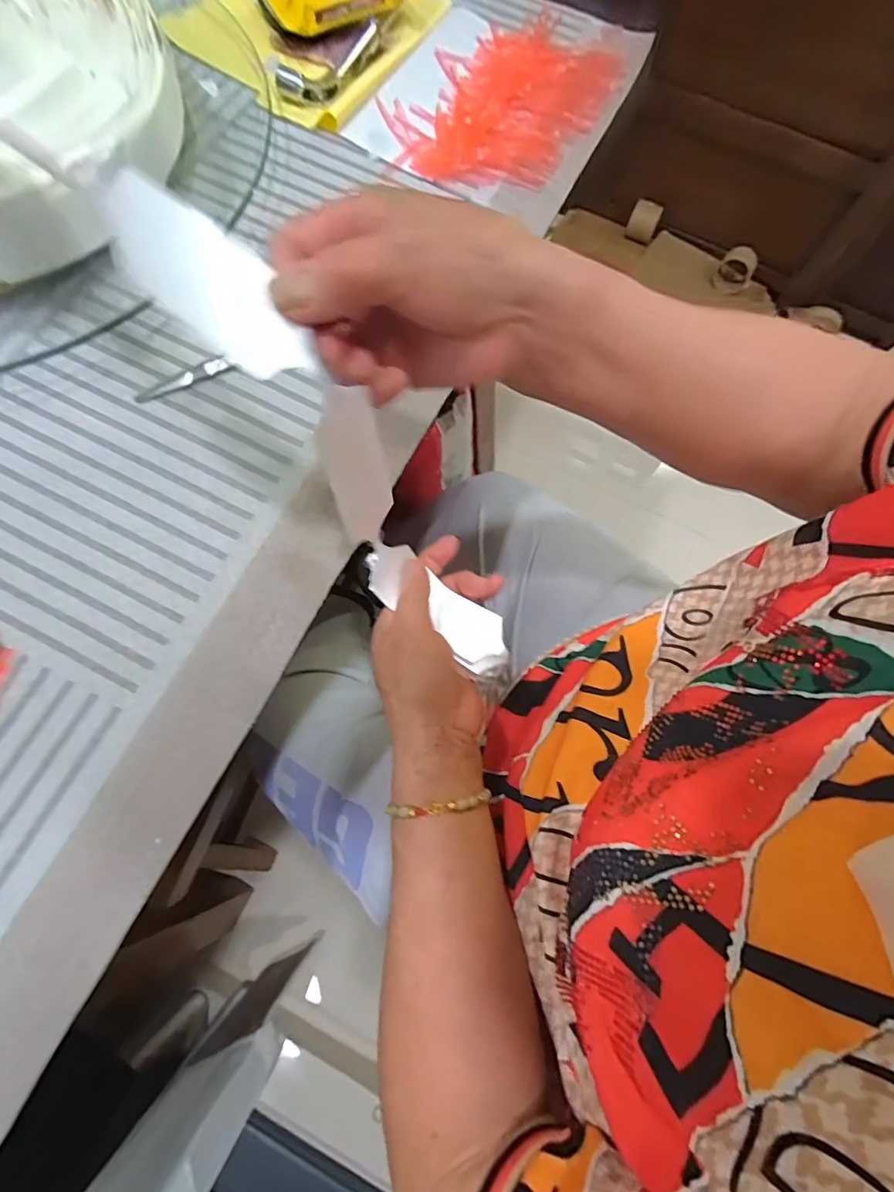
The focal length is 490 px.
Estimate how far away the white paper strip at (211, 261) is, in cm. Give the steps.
Edges: (102, 189), (320, 371)
Actual span ≈ 11.3 cm
Span in pixels = √((320 - 102)² + (371 - 189)²) = 284 px
Distance = focal length · actual span / span in pixels = 490 · 11.3 / 284 = 19.5 cm
